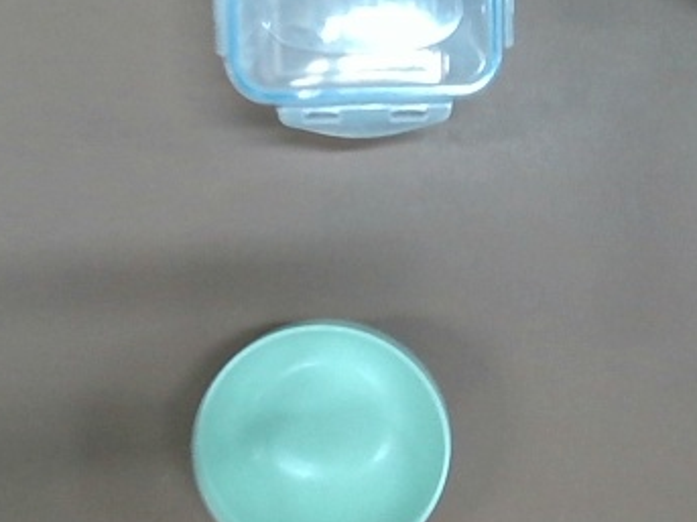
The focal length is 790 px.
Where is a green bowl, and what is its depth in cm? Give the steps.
Location: (320, 443)
Edge pixels: (194, 446), (450, 446)
Span in pixels = 450 - 194 = 256 px
Physical span: about 13.9 cm
Distance = focal length * physical span / span in pixels = 790 * 13.9 / 256 = 42.9 cm
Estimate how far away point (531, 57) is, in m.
0.430
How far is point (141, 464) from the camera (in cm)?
46.1
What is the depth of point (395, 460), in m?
0.447
